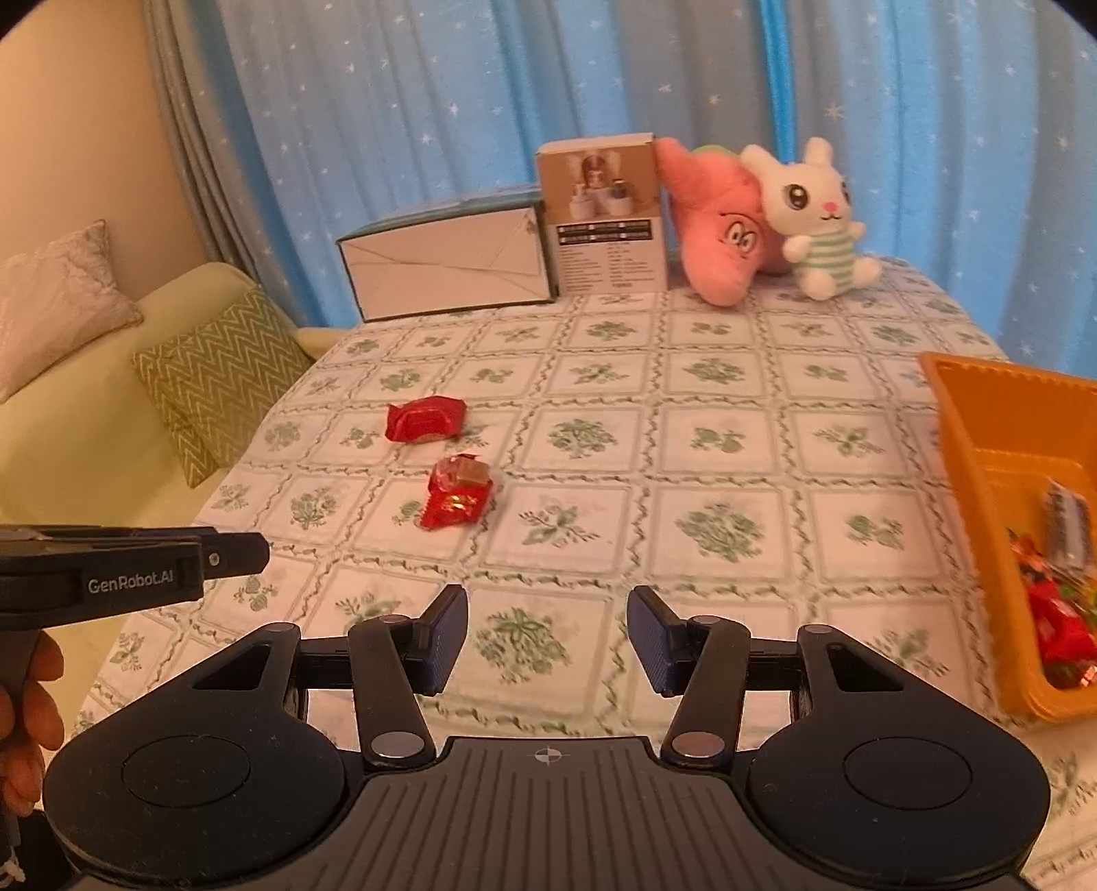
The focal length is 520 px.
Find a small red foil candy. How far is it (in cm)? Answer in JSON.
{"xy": [428, 419], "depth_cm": 40.9}
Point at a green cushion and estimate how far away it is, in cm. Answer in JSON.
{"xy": [214, 382], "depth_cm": 103.0}
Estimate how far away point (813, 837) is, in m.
0.038
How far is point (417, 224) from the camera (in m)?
0.563
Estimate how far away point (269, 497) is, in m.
0.404
